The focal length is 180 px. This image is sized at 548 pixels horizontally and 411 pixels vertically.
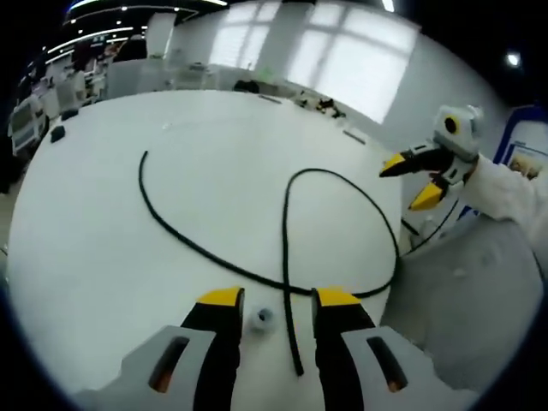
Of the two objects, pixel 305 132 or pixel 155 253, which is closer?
pixel 155 253

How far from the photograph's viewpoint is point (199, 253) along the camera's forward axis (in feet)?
0.60

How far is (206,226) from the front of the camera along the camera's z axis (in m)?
0.21

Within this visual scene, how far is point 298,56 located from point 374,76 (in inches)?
46.59

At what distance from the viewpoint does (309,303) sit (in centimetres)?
18.0

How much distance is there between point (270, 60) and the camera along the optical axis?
90.39 inches

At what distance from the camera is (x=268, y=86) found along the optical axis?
217.6 cm

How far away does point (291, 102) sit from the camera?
1464 millimetres

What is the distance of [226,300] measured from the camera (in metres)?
0.09

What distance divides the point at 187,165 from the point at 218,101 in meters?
0.64

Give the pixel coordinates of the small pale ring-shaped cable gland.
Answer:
[264,318]

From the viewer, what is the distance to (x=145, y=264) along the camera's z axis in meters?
0.15

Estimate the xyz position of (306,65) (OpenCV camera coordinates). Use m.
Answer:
(0.438, -2.105, 2.060)

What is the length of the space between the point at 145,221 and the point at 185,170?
124 mm

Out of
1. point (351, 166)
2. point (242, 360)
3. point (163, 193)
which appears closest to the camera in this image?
point (242, 360)

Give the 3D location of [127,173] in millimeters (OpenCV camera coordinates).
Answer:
(-249, -57, 223)

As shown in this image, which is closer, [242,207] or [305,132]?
[242,207]

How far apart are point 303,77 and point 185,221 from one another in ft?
9.27
